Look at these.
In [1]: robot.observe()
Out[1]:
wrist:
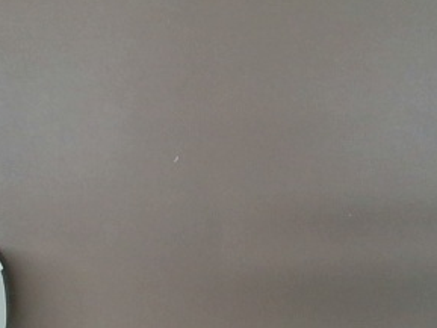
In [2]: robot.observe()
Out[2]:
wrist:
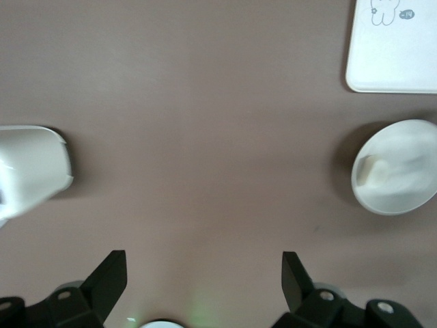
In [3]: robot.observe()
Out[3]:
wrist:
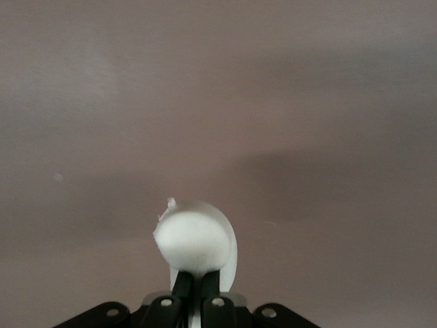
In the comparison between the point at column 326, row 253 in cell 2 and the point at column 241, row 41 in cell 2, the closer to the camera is the point at column 241, row 41 in cell 2.
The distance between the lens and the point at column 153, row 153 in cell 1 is 63 centimeters.
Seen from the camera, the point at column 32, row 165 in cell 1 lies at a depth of 62 centimeters.
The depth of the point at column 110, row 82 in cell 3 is 24 centimeters.
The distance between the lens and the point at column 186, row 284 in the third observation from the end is 63 centimeters.
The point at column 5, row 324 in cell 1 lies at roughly 60 centimeters from the camera.
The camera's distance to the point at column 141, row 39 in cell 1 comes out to 63 centimeters.
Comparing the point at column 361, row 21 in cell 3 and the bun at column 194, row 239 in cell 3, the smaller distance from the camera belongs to the bun at column 194, row 239 in cell 3.
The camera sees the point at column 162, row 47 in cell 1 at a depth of 63 centimeters.
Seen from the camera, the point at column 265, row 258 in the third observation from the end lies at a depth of 64 centimeters.
